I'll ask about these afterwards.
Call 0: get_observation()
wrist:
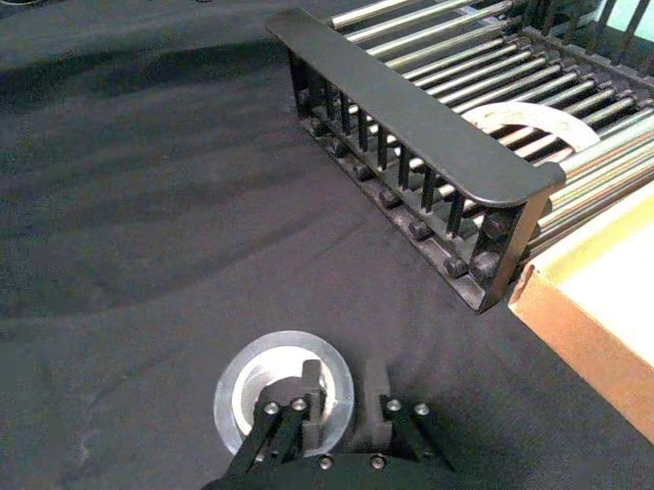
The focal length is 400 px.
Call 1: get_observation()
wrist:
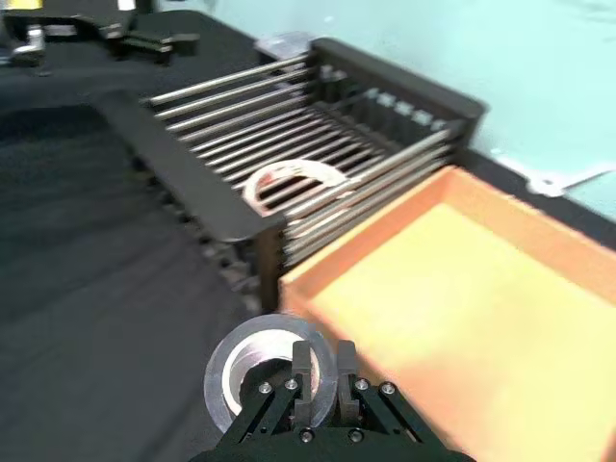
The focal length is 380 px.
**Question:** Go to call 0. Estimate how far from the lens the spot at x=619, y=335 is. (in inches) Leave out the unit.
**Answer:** 6.2

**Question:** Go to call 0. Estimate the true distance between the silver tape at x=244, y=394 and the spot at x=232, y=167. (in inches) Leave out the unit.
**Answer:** 7.5

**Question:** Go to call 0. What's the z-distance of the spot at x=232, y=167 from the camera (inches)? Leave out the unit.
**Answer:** 12.2

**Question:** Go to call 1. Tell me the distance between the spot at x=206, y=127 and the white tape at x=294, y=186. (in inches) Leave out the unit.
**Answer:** 4.7

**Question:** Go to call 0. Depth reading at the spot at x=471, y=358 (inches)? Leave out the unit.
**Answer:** 7.6

